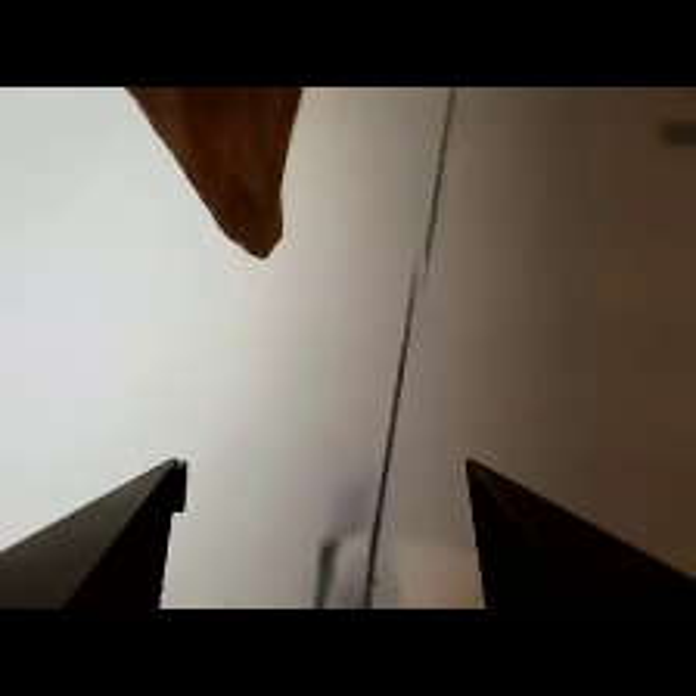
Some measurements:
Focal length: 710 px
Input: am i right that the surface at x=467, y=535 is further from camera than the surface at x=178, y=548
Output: Yes.
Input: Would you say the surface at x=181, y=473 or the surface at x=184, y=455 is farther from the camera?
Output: The surface at x=184, y=455.
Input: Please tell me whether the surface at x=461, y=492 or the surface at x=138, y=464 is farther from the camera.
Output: The surface at x=461, y=492.
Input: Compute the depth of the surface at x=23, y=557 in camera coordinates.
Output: 11.5 cm.
